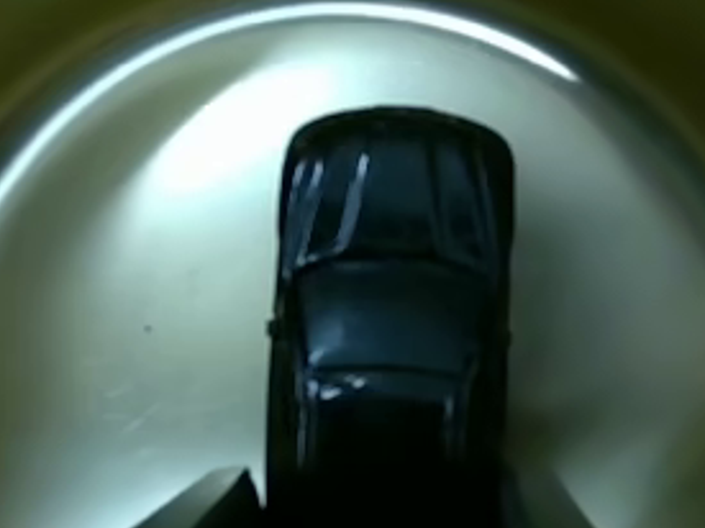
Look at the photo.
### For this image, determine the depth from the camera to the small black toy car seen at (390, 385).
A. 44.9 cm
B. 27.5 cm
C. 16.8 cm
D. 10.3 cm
D. 10.3 cm

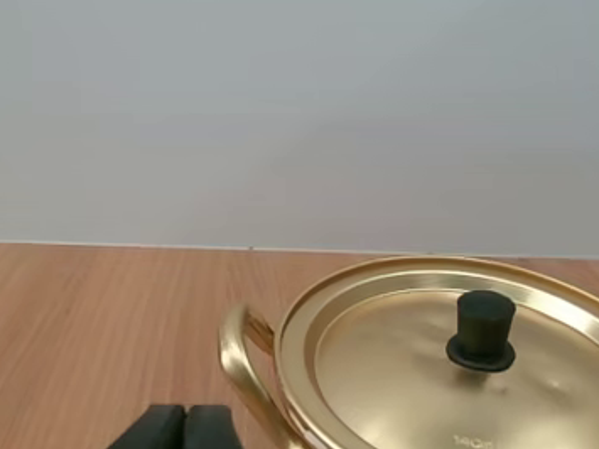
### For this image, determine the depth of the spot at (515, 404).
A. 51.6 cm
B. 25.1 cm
B. 25.1 cm

